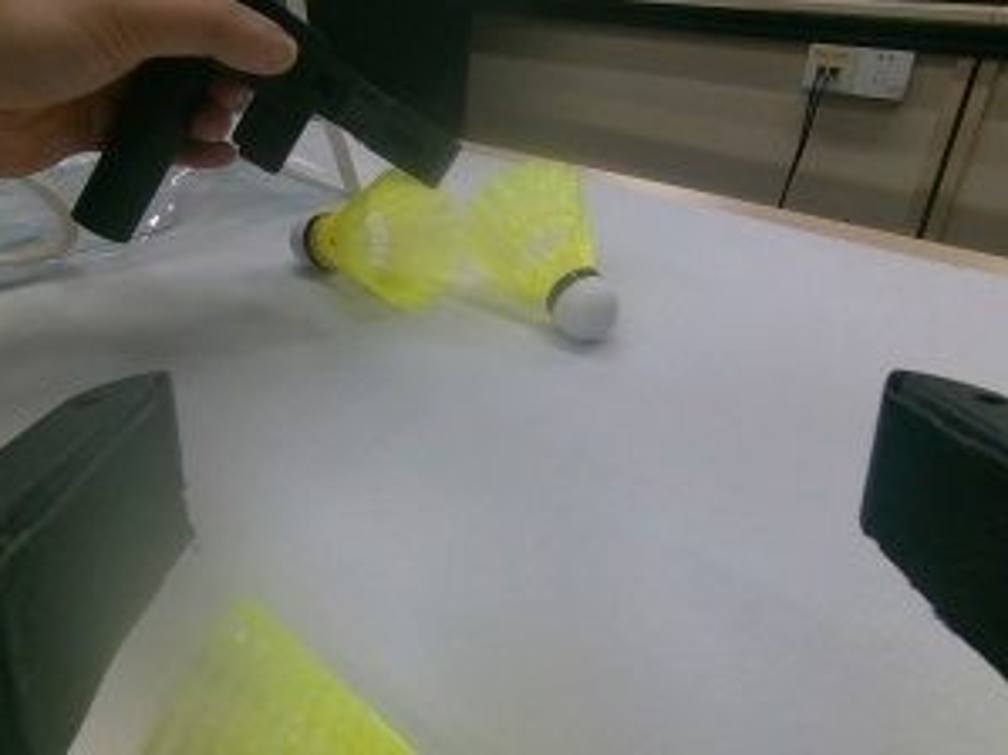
would the yellow shuttlecock seen at [524, 224] be more than 3 centimetres across
Yes

How far does the camera sit from the yellow shuttlecock seen at [524, 224] in cm? Roughly is fine.
Roughly 32 centimetres

